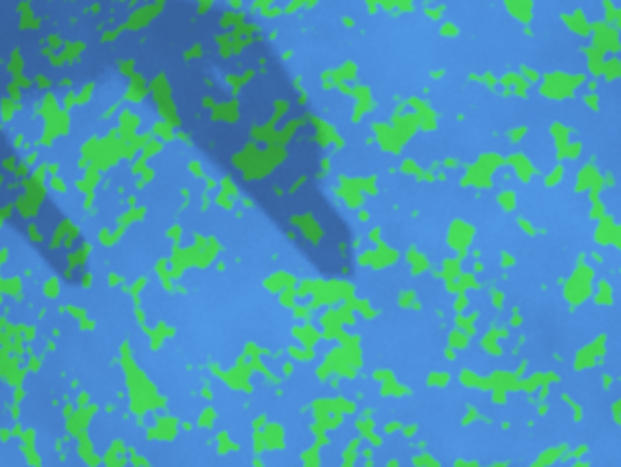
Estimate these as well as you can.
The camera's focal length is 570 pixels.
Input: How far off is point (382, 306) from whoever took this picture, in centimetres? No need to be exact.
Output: around 16 centimetres
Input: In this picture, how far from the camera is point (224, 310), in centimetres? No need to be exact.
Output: around 16 centimetres
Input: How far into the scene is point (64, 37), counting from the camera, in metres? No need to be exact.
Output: around 0.18 metres
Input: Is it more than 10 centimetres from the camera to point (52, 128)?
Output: yep
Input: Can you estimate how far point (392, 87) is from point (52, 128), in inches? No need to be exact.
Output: around 4 inches
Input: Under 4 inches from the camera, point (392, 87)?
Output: nope
